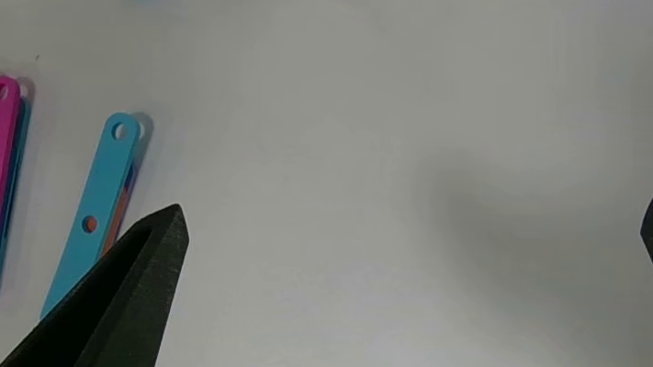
nearer of the point at (0, 48) and the point at (418, 88): the point at (418, 88)
the point at (504, 339) camera depth: 25 centimetres
depth at the point at (264, 202): 30 centimetres
closer to camera (the point at (95, 41) vs the point at (242, 238)): the point at (242, 238)
the point at (500, 288) distance from viewpoint: 25 centimetres
the point at (504, 339)–the point at (500, 288) distance: 2 centimetres
